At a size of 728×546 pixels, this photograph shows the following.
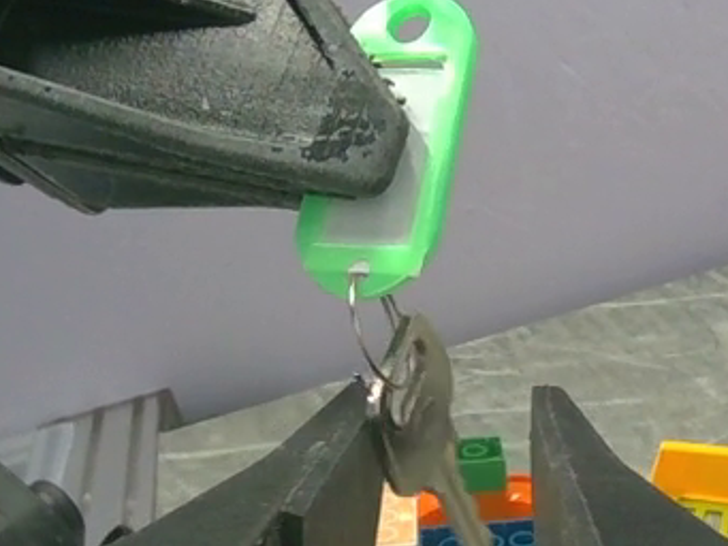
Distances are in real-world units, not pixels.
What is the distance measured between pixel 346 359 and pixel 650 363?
0.242 metres

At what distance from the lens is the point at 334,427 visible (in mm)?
122

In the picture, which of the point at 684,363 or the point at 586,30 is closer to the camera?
the point at 684,363

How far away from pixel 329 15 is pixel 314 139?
0.020 m

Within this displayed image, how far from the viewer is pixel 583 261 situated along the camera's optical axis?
733mm

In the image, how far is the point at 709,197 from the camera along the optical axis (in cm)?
73.1

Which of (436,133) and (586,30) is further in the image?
(586,30)

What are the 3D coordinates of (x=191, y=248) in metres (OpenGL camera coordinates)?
(-0.120, 0.017, -0.682)

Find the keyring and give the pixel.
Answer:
(357, 331)

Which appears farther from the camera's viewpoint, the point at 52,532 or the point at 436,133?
the point at 52,532

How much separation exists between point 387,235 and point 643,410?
1.582 ft

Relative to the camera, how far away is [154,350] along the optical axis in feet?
2.327

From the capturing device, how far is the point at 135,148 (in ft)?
0.466

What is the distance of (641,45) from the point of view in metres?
0.671

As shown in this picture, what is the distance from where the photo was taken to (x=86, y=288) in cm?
68.1

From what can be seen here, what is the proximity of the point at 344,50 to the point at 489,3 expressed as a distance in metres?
0.538

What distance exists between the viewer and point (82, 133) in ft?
0.466

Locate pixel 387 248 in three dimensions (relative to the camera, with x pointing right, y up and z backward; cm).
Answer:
(0.4, 0.3, -12.7)

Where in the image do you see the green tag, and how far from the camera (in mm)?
(421, 124), 131 mm
